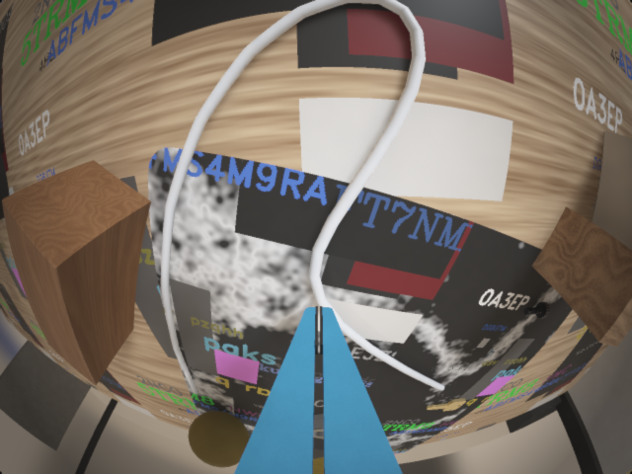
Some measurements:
<question>Quick one: depth of the ball seen at (x=218, y=438)? [centimetres] A rough figure will do.</question>
<answer>16</answer>
<question>Quick one: depth of the block seen at (x=79, y=261)? [centimetres] A rough figure will do.</question>
<answer>6</answer>
<question>Quick one: depth of the key seen at (x=448, y=405)? [centimetres] A rough figure will do.</question>
<answer>18</answer>
<question>Quick one: depth of point (x=226, y=1)? [centimetres] A rough figure will do.</question>
<answer>6</answer>
<question>Quick one: depth of the bolt seen at (x=538, y=310)? [centimetres] A rough figure will do.</question>
<answer>11</answer>
<question>Quick one: depth of point (x=418, y=170)? [centimetres] A rough figure will do.</question>
<answer>9</answer>
<question>Has point (x=435, y=235) got more than 24 centimeters of space between it and the camera?</question>
<answer>no</answer>
